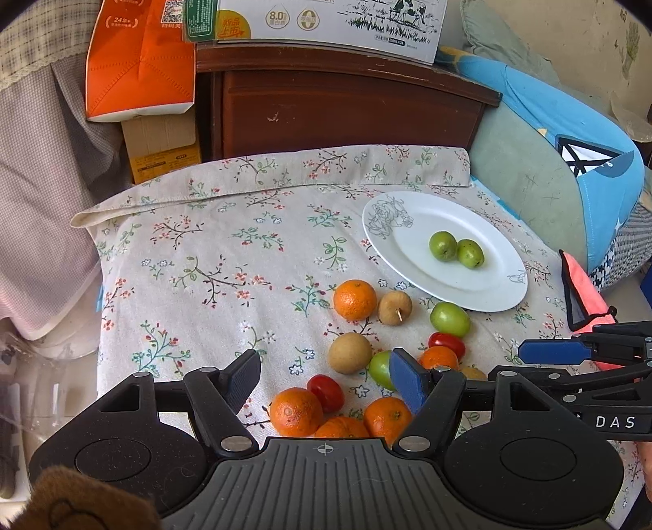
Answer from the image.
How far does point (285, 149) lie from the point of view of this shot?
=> Approximately 14.9 in.
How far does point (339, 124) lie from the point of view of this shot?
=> Approximately 14.9 in.
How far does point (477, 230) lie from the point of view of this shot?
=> Approximately 14.1 in.
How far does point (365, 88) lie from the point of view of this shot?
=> Approximately 13.7 in.
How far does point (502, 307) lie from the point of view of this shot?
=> Approximately 10.0 in.
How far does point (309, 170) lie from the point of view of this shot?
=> Approximately 14.5 in.
